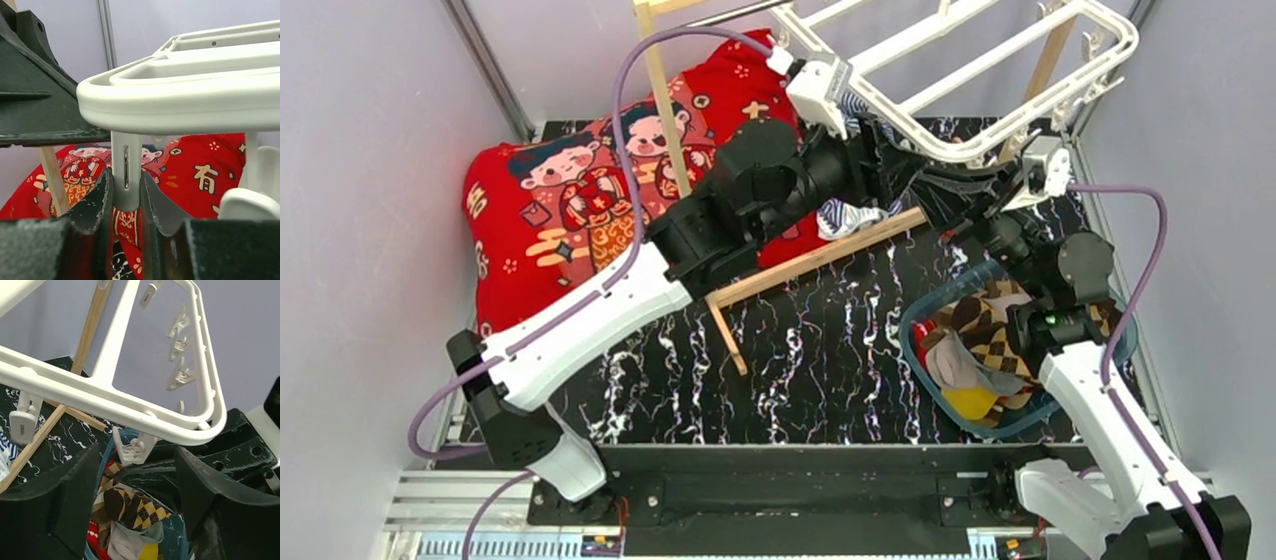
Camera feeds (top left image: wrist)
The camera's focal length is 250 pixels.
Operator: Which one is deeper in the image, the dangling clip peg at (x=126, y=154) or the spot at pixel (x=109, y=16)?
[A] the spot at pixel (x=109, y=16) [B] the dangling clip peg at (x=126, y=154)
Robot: A
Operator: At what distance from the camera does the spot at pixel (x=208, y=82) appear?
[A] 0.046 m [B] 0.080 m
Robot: B
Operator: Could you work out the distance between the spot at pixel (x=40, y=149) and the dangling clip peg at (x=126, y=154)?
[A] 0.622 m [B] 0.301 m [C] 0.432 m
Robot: B
